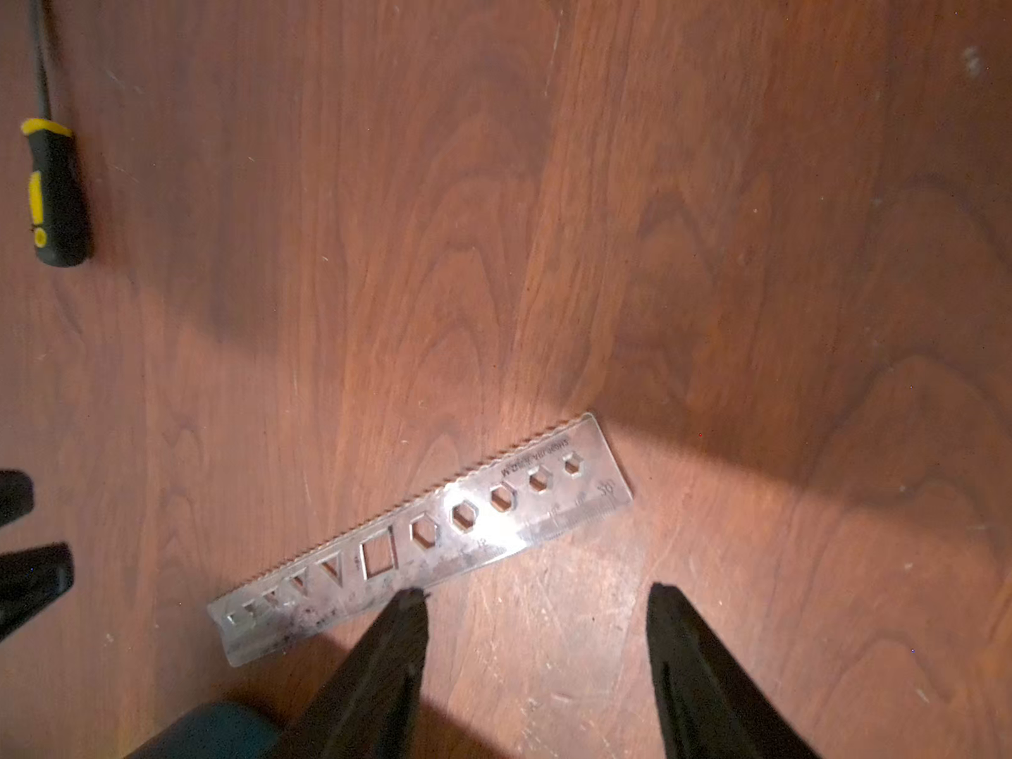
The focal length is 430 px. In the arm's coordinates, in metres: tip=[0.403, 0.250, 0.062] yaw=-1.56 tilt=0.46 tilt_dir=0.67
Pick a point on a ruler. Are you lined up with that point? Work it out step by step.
Ruler: at (554, 483)
Where the gripper would land: (589, 520)
Offset right in the picture ~ -0.013 m
Offset up in the picture ~ 0.011 m
Picture right, in the arm's axes = (cos(yaw), sin(yaw)) = (cos(-1.56), sin(-1.56)) = (0.011, -1.000)
Picture up, in the arm's axes = (-sin(yaw), cos(yaw)) = (1.000, 0.011)
Move = offset right * picture right + offset up * picture up = -0.013 * (0.011, -1.000) + 0.011 * (1.000, 0.011) = (0.011, 0.013) m
New position = tip + move = (0.403, 0.250) + (0.011, 0.013) = (0.414, 0.263) m
Distance to move = sqrt(0.011**2 + 0.013**2) = 0.017 m
Lined up (within 0.02 m)? 0.017 < 0.02, so yes
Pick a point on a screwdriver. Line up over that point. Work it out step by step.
Screwdriver: at (56, 196)
Where the gripper would land: (589, 520)
Offset right in the picture ~ -0.245 m
Offset up in the picture ~ 0.115 m
Picture right, in the arm's axes = (cos(yaw), sin(yaw)) = (cos(-1.56), sin(-1.56)) = (0.011, -1.000)
Picture up, in the arm's axes = (-sin(yaw), cos(yaw)) = (1.000, 0.011)
Move = offset right * picture right + offset up * picture up = -0.245 * (0.011, -1.000) + 0.115 * (1.000, 0.011) = (0.112, 0.246) m
New position = tip + move = (0.403, 0.250) + (0.112, 0.246) = (0.515, 0.496) m
Distance to move = sqrt(0.112**2 + 0.246**2) = 0.270 m
Lined up to begin with (within 0.02 m)? 0.270 >= 0.02, so no
